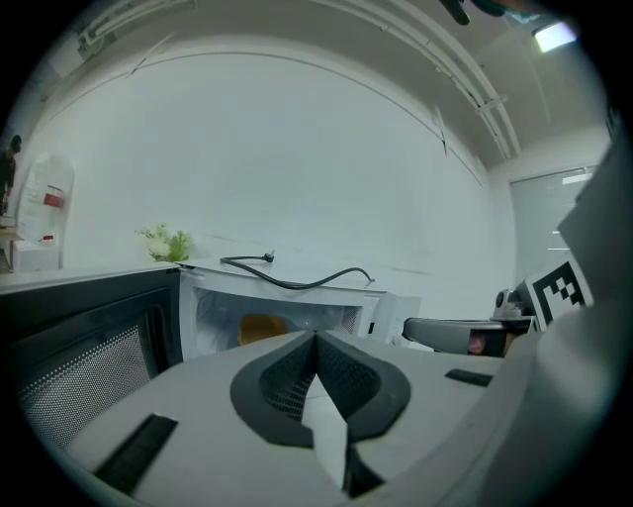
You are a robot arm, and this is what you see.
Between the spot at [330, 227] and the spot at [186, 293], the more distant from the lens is the spot at [330, 227].
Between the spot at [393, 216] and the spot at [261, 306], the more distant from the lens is the spot at [393, 216].
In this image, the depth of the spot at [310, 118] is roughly 0.56 m.
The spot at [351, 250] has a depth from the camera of 0.62 m.
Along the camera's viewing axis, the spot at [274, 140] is 0.52 m out.
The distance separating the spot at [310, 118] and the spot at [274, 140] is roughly 0.22 m.
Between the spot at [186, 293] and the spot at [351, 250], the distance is 0.56 m.
